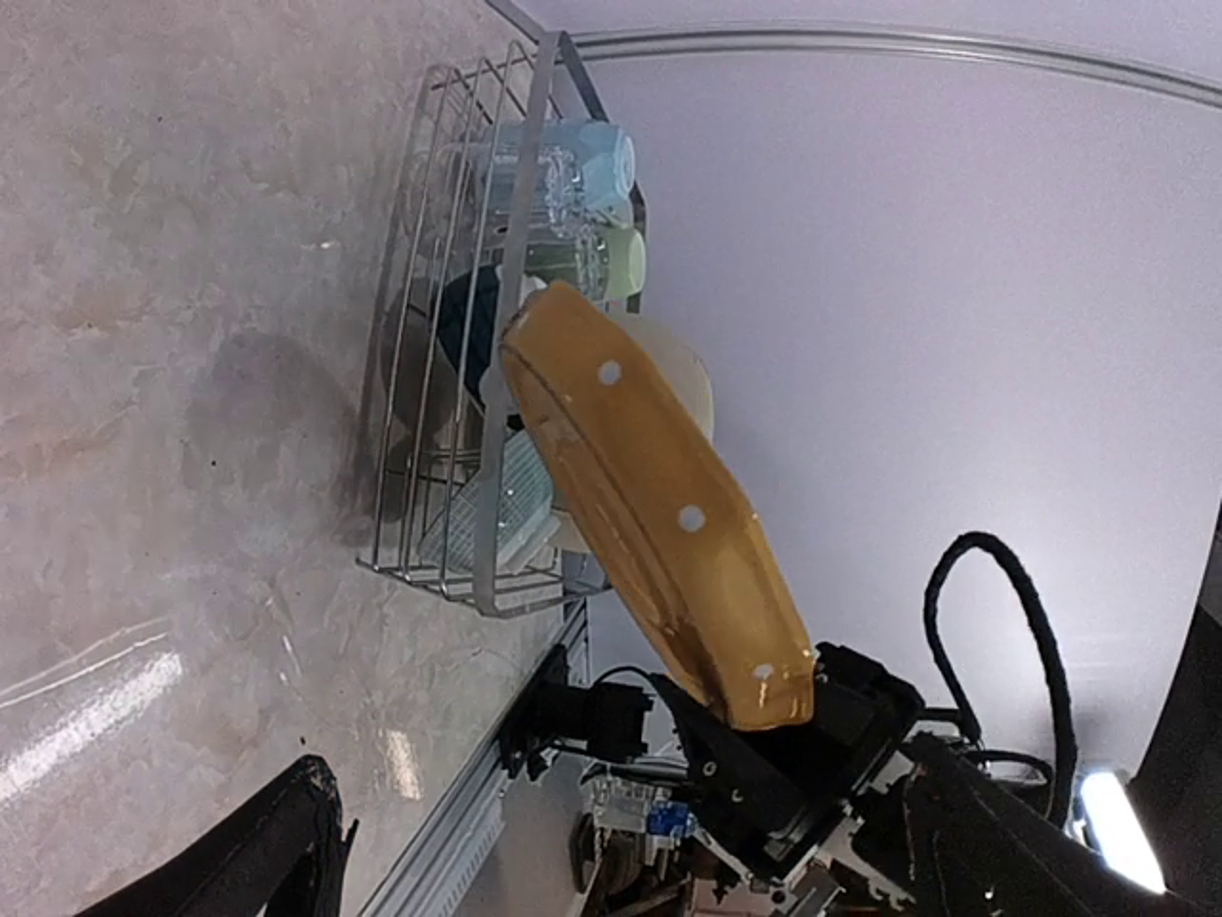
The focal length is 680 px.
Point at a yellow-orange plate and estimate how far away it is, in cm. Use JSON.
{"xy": [650, 497], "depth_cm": 20.9}
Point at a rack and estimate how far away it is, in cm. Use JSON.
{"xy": [409, 383], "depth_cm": 47.0}
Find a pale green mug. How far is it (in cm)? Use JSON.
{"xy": [613, 256], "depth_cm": 56.6}
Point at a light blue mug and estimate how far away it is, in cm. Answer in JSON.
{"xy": [598, 163], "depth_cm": 47.7}
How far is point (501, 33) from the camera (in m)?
0.56
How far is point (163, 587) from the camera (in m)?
0.26
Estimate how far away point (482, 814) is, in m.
0.60
